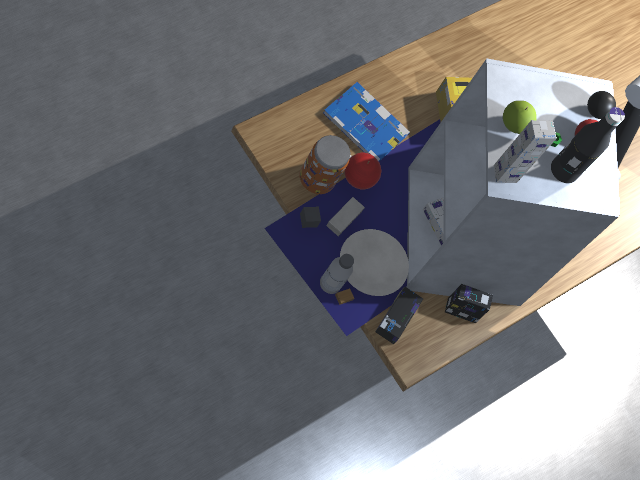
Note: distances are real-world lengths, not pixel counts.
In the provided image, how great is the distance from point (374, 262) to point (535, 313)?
1083 millimetres

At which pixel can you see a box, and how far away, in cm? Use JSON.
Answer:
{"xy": [468, 303], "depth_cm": 301.6}

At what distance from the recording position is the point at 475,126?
299.5cm

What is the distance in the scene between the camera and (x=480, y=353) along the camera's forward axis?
392.8 centimetres

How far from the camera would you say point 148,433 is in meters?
3.586

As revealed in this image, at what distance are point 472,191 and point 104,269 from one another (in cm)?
123.0

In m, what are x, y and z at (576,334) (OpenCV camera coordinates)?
(0.753, 0.277, 4.034)

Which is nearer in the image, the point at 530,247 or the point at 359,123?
the point at 530,247

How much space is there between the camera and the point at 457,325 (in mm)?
3082

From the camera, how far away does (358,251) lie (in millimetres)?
3086

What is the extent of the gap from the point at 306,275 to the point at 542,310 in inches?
48.05

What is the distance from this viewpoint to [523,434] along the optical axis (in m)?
3.862

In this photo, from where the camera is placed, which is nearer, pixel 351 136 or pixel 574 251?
pixel 574 251

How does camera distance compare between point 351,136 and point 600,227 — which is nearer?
point 600,227

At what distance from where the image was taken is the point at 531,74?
9.128 ft

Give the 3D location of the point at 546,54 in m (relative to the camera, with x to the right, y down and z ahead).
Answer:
(0.568, -0.465, 3.448)

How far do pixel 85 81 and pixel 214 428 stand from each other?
1.077 m

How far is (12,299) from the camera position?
363.4 cm
